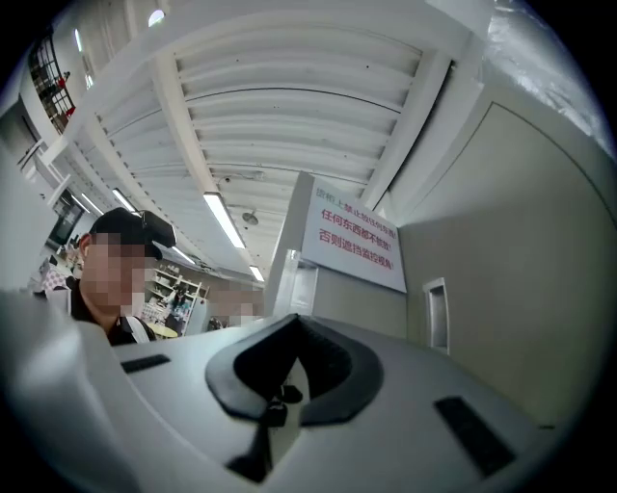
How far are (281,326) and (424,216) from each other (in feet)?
0.914

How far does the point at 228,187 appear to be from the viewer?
1680 mm

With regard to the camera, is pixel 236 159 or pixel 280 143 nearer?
pixel 280 143

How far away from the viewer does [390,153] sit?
93.2 cm

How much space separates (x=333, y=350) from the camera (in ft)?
0.230

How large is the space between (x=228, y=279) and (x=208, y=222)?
3.005m

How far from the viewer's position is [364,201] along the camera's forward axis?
139.9cm

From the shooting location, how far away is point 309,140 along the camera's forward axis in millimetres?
1096

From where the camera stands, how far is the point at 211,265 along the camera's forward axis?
439.9cm

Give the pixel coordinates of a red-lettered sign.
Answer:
(359, 235)

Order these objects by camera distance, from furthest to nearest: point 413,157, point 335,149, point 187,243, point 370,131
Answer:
point 187,243 → point 335,149 → point 370,131 → point 413,157

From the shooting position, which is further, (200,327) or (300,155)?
(200,327)

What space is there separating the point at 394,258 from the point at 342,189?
141.8 centimetres

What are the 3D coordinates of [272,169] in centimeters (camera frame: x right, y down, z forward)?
(-32.7, -79.3, 141.1)

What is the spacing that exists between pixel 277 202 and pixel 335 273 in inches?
70.09

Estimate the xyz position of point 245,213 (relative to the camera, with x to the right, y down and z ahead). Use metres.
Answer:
(-0.628, -0.350, 1.496)

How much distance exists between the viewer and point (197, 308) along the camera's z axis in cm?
391.5

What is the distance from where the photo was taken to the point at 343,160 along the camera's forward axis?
3.971 feet
